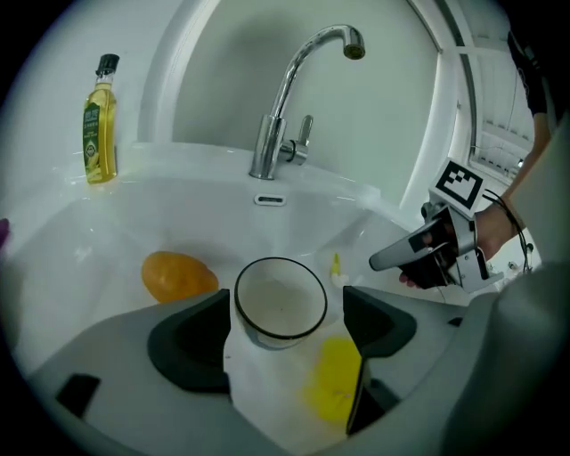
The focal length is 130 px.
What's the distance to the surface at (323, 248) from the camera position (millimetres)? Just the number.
299
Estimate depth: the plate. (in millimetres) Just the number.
Not in frame
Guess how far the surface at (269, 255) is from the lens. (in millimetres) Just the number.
232
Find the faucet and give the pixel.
(269, 142)
